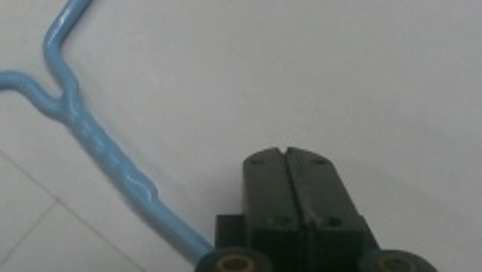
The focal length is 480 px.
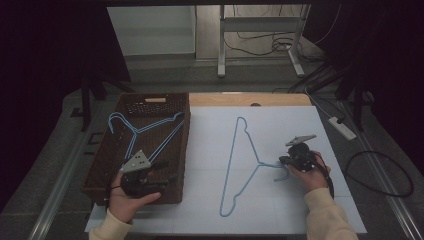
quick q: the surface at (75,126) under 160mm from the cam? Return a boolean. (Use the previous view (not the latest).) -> True
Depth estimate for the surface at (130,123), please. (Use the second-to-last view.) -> 125mm.
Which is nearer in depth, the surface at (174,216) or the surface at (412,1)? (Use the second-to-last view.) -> The surface at (174,216).
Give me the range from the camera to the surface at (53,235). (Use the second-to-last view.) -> 114mm.
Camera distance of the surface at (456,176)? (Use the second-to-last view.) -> 119mm.
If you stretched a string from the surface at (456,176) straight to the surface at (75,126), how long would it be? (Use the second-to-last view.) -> 98mm.
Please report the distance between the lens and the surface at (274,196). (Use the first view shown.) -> 82mm.
